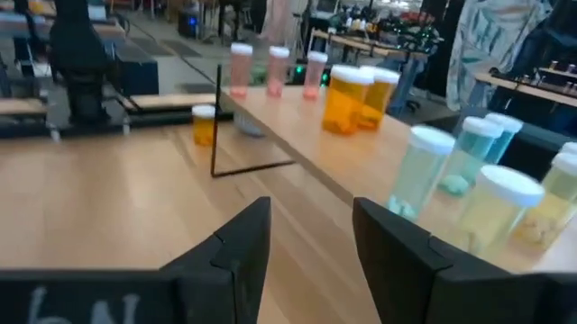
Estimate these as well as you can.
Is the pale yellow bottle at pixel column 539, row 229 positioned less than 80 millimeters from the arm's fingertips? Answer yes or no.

no

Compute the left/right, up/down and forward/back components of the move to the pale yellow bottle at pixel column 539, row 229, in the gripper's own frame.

right: 161 millimeters, down: 58 millimeters, forward: 72 millimeters

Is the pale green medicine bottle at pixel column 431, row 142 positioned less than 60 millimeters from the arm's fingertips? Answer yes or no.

no

